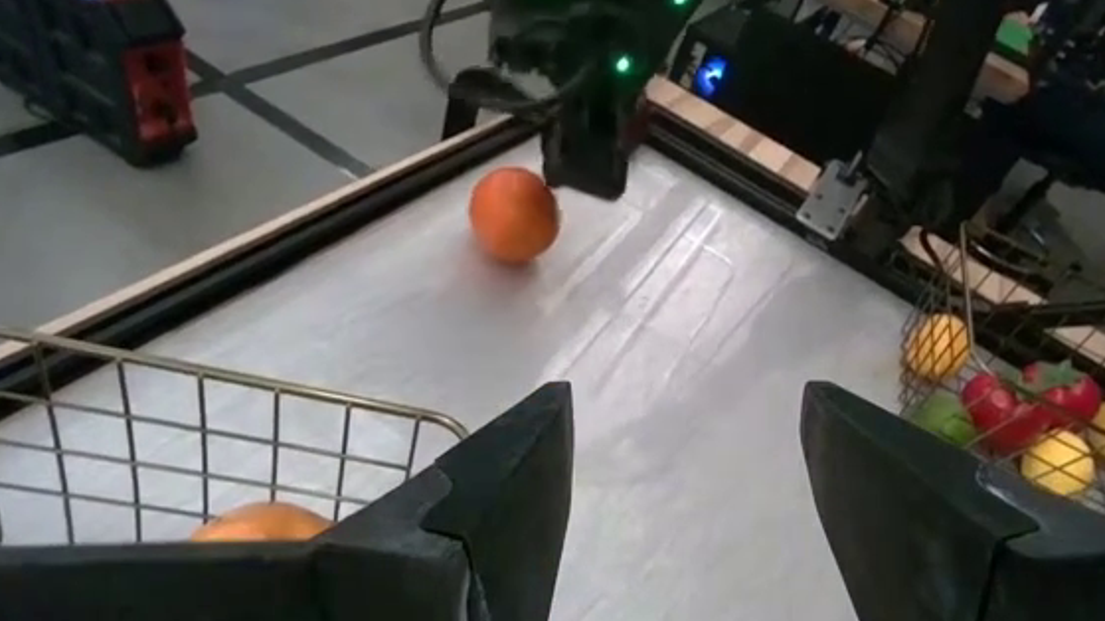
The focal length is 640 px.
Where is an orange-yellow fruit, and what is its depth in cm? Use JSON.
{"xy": [514, 216], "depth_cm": 49.3}
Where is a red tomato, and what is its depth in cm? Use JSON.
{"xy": [1011, 424], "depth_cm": 52.1}
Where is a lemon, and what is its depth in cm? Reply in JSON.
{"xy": [1060, 465], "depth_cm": 51.4}
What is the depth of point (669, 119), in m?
0.774
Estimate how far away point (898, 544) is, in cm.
7.5
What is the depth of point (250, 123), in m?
1.820
